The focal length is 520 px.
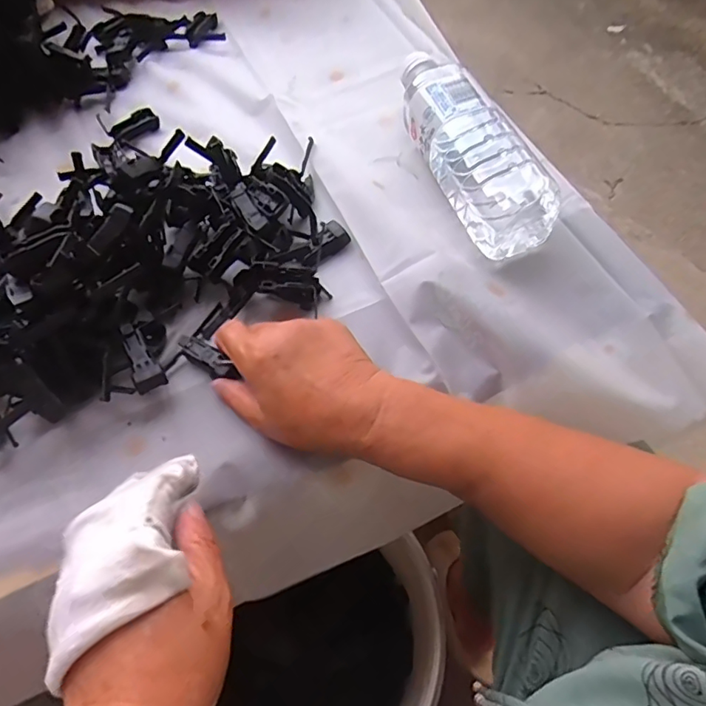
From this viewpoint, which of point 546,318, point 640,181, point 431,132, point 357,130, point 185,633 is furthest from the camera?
point 640,181

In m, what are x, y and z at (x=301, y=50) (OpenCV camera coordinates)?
(-0.053, -0.317, 0.540)

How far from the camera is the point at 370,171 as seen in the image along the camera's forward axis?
0.446 meters

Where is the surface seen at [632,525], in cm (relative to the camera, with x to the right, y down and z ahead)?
(15.4, 9.5, 28.4)

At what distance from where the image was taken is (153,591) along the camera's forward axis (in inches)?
8.44

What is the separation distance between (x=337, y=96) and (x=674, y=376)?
15.38 inches

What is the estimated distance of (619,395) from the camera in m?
0.342

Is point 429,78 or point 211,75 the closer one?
point 429,78

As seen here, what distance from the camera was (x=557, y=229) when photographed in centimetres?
40.0

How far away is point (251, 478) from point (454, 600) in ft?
1.526

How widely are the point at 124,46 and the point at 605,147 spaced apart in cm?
114.3

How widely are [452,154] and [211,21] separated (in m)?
0.353

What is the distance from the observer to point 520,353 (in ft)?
1.160

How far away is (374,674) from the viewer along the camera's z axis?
54.5 centimetres

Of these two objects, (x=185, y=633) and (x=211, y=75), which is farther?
(x=211, y=75)

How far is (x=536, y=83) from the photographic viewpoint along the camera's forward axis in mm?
1315

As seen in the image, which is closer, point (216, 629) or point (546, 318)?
point (216, 629)

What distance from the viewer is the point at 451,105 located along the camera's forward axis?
398 millimetres

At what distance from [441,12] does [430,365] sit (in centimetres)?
162.8

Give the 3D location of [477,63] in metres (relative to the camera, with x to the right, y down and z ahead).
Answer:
(0.351, -0.817, 1.457)

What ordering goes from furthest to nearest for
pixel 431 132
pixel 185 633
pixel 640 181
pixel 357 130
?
1. pixel 640 181
2. pixel 357 130
3. pixel 431 132
4. pixel 185 633

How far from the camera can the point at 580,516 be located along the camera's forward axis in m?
0.285

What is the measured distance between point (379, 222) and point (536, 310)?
138 millimetres
